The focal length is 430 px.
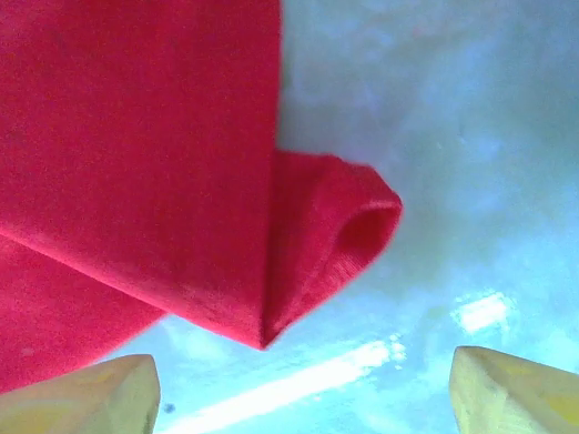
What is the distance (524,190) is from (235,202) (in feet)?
0.270

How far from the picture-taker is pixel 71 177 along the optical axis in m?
0.125

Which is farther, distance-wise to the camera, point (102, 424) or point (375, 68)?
point (375, 68)

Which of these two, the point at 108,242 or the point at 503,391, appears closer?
the point at 503,391

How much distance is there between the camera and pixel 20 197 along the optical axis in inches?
4.87

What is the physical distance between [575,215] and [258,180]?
0.297 ft

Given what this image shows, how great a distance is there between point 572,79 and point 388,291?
7.8 centimetres

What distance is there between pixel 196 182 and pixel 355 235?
0.158 feet

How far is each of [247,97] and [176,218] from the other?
0.040 metres

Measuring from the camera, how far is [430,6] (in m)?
0.115

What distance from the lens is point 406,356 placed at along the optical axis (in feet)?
0.436

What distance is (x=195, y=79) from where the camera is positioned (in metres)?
0.123

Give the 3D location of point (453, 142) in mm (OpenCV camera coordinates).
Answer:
(46, -21, 121)

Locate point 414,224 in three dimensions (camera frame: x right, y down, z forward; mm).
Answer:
(36, 2, 126)

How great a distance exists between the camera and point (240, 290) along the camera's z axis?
0.399 feet

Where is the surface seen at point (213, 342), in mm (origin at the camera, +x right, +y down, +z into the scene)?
(-24, 40, 139)

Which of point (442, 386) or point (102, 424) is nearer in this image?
point (102, 424)

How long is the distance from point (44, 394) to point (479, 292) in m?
0.111

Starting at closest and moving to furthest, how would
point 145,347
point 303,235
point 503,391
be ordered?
point 503,391, point 303,235, point 145,347

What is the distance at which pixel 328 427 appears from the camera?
139mm

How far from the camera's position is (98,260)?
12.3cm

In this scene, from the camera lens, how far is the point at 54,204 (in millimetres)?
124

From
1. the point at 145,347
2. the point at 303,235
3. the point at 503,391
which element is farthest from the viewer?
the point at 145,347
